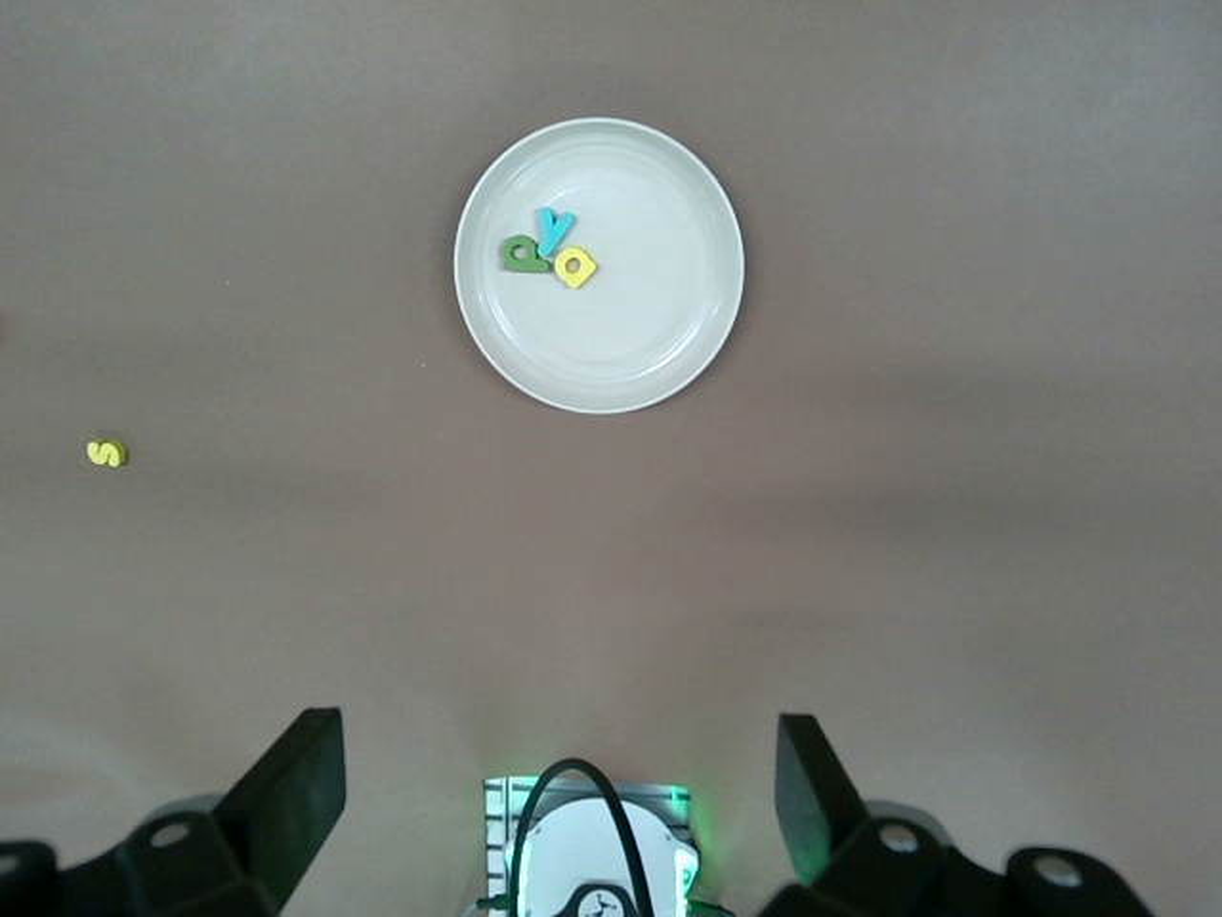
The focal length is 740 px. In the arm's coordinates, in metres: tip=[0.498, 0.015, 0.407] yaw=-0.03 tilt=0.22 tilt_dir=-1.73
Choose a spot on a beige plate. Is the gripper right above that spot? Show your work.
Beige plate: at (669, 335)
Spot straight below the gripper: (610, 359)
Gap right in the picture ≈ 0.043 m
Gap up in the picture ≈ 0.018 m
Picture right, in the arm's axes = (cos(yaw), sin(yaw)) = (cos(-0.03), sin(-0.03)) = (1.000, -0.030)
Picture up, in the arm's axes = (-sin(yaw), cos(yaw)) = (0.030, 1.000)
Move = gap right * picture right + gap up * picture up = 0.043 * (1.000, -0.030) + 0.018 * (0.030, 1.000) = (0.044, 0.017) m
Target = tip + move = (0.498, 0.015) + (0.044, 0.017) = (0.542, 0.032) m
Distance to move = sqrt(0.044^2 + 0.017^2) = 0.047 m
Lined up (within 0.02 m)? 0.047 >= 0.02, so no
